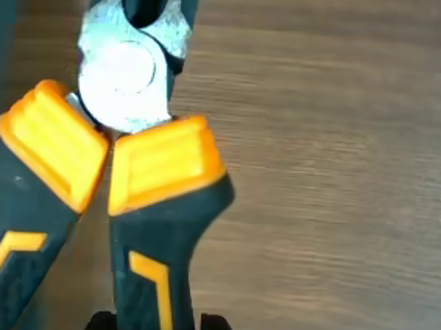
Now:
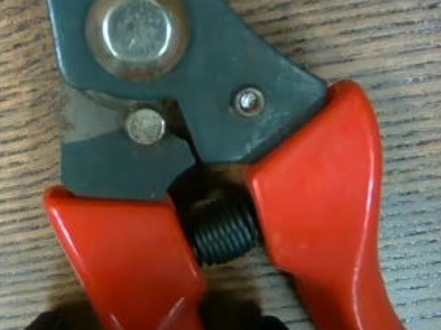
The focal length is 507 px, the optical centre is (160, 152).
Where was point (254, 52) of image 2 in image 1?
out of view
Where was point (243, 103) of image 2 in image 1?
out of view
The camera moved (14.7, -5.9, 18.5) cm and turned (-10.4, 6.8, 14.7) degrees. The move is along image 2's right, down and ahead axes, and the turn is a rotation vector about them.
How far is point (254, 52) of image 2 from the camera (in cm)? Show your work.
Same point in image 1: out of view, so can't triangulate
Estimated depth ≈ 7.0 cm
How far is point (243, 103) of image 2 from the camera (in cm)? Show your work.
Same point in image 1: out of view, so can't triangulate
Estimated depth ≈ 7.2 cm
